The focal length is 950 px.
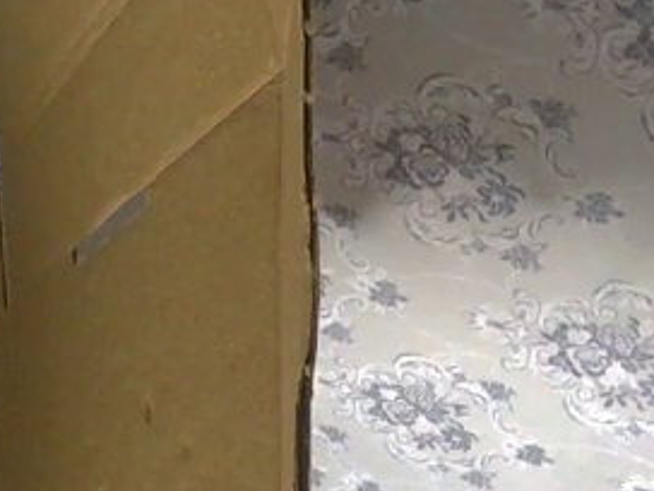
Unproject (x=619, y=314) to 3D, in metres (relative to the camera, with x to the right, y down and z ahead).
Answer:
(0.094, 0.023, 0.310)

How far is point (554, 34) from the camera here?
26.8 cm

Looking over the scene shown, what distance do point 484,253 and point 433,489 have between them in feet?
0.425

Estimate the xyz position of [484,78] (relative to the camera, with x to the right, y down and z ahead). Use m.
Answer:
(0.046, -0.048, 0.283)

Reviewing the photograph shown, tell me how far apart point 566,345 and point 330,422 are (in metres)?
0.119

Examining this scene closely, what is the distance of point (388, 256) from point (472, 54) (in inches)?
3.28

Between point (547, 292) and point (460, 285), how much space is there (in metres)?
0.030

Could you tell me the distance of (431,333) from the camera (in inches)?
13.75

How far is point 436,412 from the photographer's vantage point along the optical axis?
37.2 cm

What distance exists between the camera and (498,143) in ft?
0.962

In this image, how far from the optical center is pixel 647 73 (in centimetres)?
26.3

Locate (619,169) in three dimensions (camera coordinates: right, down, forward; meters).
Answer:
(0.085, -0.021, 0.282)

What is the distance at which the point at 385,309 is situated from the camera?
0.352m

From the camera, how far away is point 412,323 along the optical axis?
1.149ft

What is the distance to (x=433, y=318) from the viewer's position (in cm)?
34.5

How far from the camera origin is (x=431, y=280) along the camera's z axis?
0.335 m
